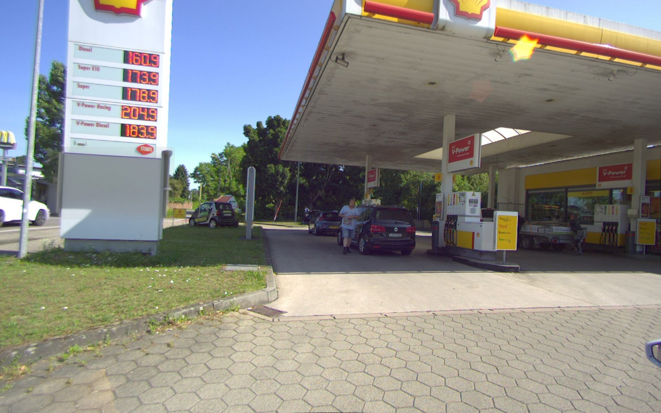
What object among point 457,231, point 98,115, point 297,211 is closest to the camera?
point 98,115

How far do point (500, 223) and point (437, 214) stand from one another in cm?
294

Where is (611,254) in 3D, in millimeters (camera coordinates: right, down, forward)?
(10950, 1716, 13346)

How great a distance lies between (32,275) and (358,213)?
27.5 feet

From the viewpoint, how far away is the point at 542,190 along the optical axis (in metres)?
20.0

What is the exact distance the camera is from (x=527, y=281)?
24.2 feet

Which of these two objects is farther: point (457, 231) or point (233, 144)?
point (233, 144)

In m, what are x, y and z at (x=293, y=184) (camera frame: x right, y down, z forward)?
(-4.81, -2.82, 41.63)

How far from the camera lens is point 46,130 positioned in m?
53.0

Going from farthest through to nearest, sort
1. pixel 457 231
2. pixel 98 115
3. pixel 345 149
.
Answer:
pixel 345 149 > pixel 457 231 > pixel 98 115

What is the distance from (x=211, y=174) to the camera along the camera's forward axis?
181 ft

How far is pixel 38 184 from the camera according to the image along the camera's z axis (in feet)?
199

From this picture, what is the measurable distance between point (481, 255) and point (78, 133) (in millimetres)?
10500

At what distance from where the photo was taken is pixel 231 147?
5644 centimetres

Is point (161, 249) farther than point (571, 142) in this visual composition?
No

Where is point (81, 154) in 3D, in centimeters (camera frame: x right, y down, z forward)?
(-563, -117, 759)

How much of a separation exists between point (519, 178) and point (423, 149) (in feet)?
24.9

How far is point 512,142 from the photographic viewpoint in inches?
682

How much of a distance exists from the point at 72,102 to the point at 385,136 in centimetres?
1209

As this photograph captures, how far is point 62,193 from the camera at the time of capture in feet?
24.7

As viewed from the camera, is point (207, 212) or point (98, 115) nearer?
point (98, 115)

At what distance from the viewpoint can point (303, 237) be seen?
1498cm

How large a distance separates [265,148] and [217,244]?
27827 mm
